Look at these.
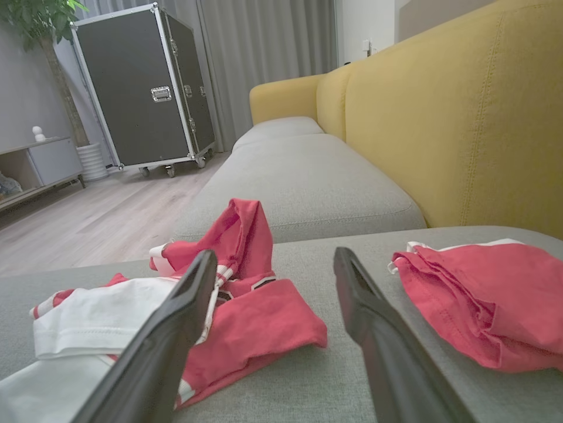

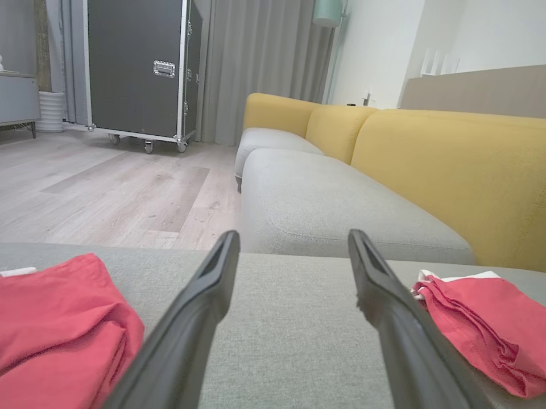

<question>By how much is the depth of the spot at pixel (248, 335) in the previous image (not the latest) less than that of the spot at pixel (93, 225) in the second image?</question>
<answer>0.950 m</answer>
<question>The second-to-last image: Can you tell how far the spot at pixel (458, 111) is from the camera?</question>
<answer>0.516 m</answer>
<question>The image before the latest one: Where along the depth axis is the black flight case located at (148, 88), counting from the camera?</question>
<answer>2.350 m</answer>
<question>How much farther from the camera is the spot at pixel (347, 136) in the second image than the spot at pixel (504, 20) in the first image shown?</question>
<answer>1.230 m</answer>
